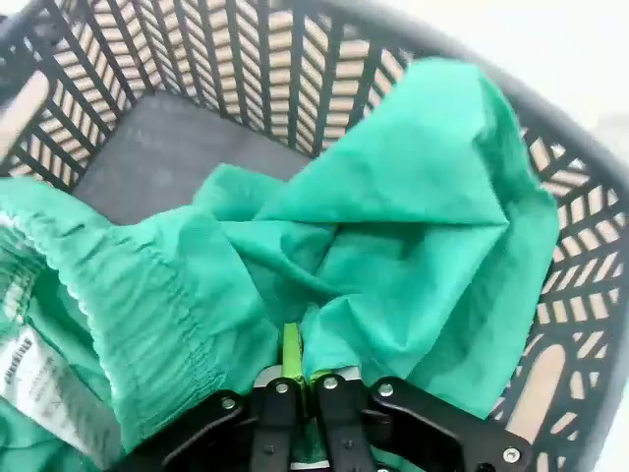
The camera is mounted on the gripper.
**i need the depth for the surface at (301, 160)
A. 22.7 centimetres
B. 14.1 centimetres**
A. 22.7 centimetres

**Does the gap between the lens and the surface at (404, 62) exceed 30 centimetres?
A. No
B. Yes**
A. No

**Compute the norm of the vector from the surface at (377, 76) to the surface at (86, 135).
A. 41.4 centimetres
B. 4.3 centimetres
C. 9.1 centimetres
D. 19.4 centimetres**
D. 19.4 centimetres

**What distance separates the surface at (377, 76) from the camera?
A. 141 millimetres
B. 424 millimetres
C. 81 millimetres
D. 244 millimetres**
A. 141 millimetres

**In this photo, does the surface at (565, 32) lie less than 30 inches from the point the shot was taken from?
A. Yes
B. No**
A. Yes

